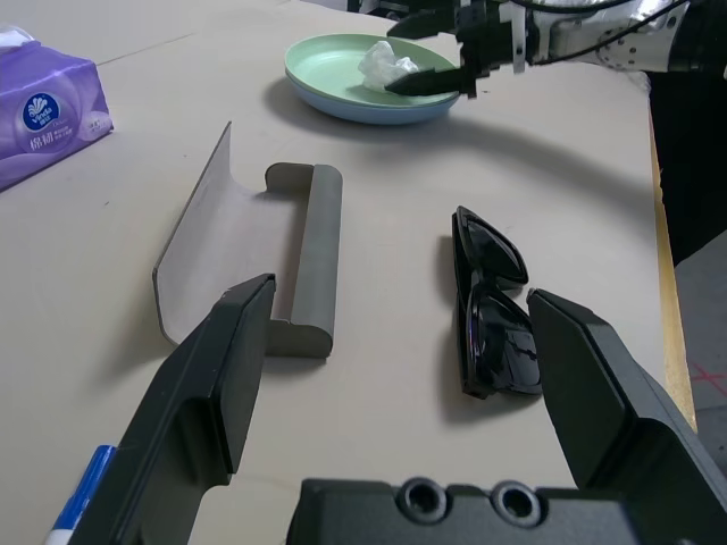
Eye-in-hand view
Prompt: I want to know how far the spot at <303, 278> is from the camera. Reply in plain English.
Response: The camera is 24.7 cm from the spot at <303, 278>.

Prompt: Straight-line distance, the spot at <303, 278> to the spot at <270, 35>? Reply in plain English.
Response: It comes to 51.3 cm.

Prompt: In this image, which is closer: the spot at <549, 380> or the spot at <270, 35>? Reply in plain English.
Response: The spot at <549, 380> is closer.

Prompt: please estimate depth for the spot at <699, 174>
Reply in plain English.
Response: Somewhere near 86.2 cm.

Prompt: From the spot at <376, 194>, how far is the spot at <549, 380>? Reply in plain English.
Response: roughly 27.0 cm

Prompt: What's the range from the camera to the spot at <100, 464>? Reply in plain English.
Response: About 18.2 cm.

